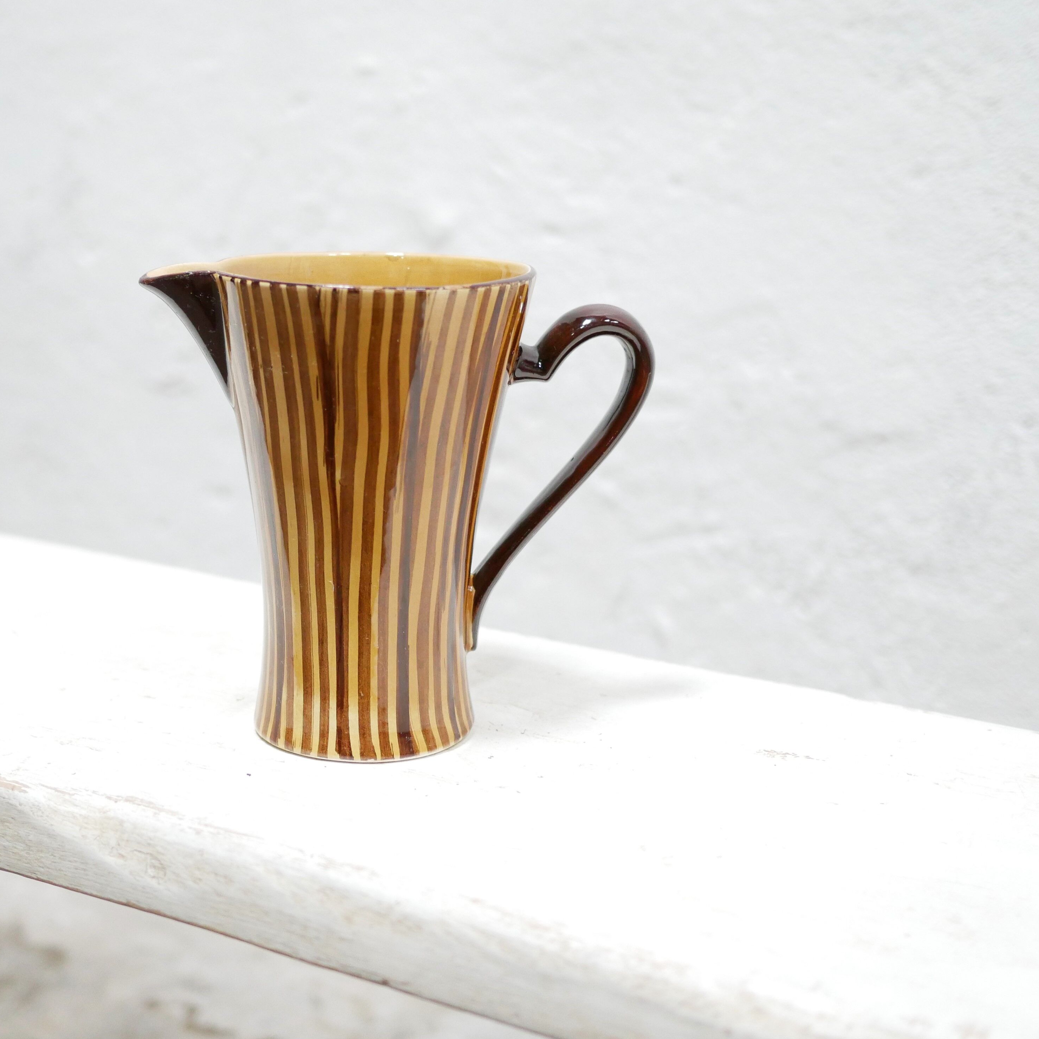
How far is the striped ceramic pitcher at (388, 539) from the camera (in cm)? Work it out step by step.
Endpoints: (191, 331), (645, 331)
Real span ~ 18.5 cm
Span in pixels = 645 - 191 = 454 px
Focal length ~ 1860 px
Depth = focal length * real span / span in pixels = 1860 * 18.5 / 454 = 75.8 cm
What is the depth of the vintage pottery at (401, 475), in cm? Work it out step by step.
Endpoints: (189, 328), (644, 331)
Real span ~ 18.6 cm
Span in pixels = sqrt((644 - 189)**2 + (331 - 328)**2) = 455 px
Depth = focal length * real span / span in pixels = 1860 * 18.6 / 455 = 76.0 cm
